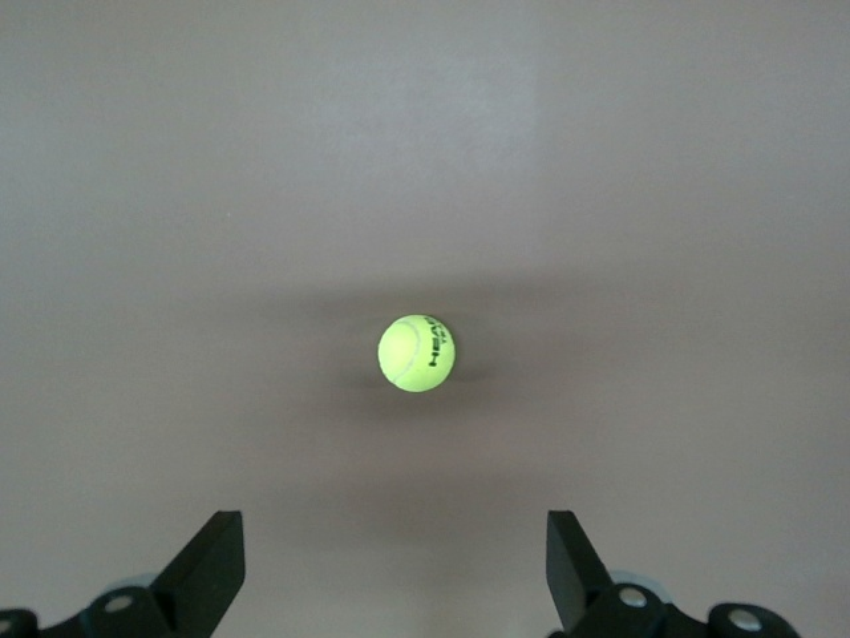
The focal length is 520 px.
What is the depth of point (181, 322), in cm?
47.5
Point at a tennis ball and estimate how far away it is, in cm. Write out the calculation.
Pixel: (417, 346)
Endpoints: (377, 353), (454, 353)
Span in pixels = 454 - 377 = 77 px
Actual span ~ 6.5 cm
Depth = focal length * actual span / span in pixels = 520 * 6.5 / 77 = 43.9 cm
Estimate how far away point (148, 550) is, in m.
0.533
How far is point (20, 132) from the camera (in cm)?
43.4
